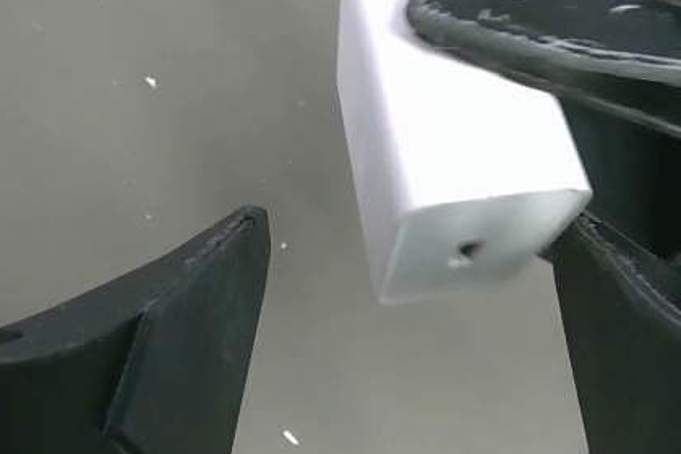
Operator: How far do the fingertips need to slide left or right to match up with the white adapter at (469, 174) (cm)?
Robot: 0.9 cm right.
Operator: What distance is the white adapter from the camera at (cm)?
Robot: 9.8 cm.
